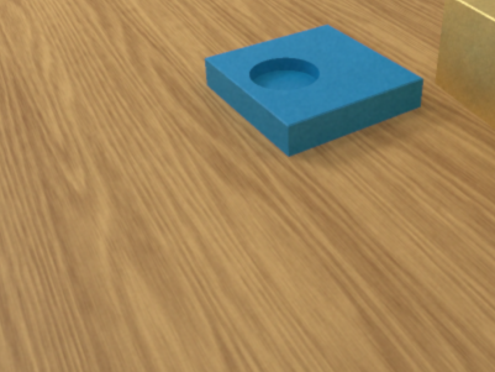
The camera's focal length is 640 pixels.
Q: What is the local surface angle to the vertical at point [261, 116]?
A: 0 degrees
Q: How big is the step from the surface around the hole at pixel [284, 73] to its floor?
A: 0.006 m
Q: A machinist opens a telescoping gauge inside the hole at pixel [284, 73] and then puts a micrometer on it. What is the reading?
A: 0.027 m
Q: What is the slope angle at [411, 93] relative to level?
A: 90 degrees
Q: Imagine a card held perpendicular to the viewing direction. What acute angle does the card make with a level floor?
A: 53 degrees
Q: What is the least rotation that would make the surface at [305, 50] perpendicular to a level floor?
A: 90 degrees
